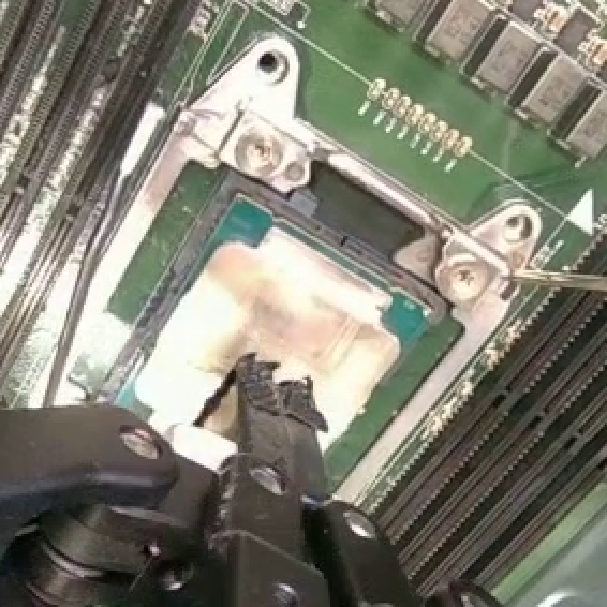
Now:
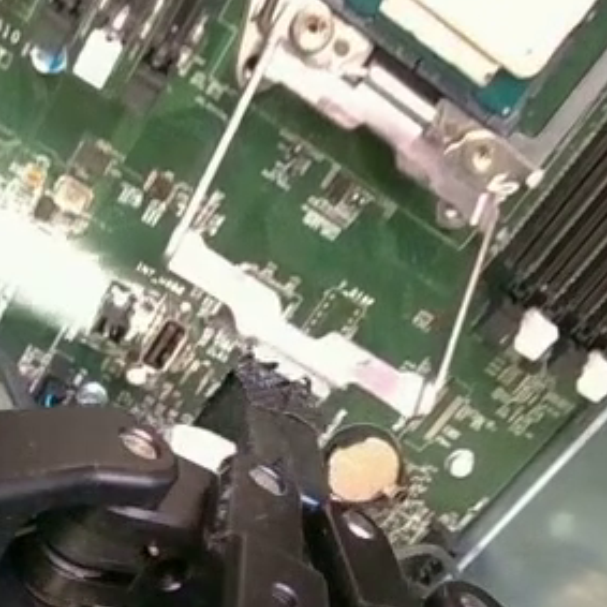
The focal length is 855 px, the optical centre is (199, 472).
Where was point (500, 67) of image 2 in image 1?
hidden
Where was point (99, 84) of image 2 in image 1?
out of view
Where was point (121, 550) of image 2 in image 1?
moved
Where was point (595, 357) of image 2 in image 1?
out of view
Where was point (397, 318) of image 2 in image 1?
out of view
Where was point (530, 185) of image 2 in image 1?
hidden
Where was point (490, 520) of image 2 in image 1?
out of view
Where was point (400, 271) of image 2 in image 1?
out of view
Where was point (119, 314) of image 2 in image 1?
out of view
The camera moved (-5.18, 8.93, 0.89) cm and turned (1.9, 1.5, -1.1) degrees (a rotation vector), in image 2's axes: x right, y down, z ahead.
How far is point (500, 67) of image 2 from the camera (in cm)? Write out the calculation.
In image 1: hidden, so can't triangulate
Depth by eye ≈ 17.6 cm
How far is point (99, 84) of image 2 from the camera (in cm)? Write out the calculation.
In image 1: out of view, so can't triangulate
Depth by eye ≈ 16.6 cm
